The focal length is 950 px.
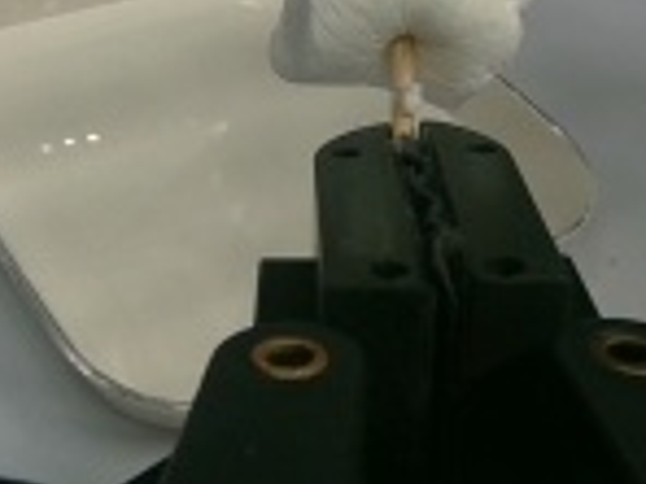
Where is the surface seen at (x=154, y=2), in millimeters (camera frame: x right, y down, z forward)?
(-52, -75, 289)

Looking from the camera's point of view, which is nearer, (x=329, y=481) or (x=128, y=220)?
(x=329, y=481)

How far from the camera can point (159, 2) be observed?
0.290 meters

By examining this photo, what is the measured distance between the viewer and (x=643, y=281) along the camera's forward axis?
0.258 m

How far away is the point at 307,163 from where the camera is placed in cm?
25.7

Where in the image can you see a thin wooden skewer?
(395,76)

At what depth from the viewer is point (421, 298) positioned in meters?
0.078

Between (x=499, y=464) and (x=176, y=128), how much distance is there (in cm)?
18.9

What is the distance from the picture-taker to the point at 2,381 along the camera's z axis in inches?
7.70

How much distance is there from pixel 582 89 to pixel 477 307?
25.4 centimetres

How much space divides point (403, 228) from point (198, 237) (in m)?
0.151

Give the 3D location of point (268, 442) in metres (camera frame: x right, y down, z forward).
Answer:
(-0.004, 0.013, 0.064)

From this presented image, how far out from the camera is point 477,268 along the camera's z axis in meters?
0.078

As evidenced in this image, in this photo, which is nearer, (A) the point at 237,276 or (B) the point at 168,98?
(A) the point at 237,276

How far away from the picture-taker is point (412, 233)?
0.086 m

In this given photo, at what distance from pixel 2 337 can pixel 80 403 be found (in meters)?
0.023

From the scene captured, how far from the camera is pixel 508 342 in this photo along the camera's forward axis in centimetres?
7.8

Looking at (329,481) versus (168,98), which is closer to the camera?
(329,481)
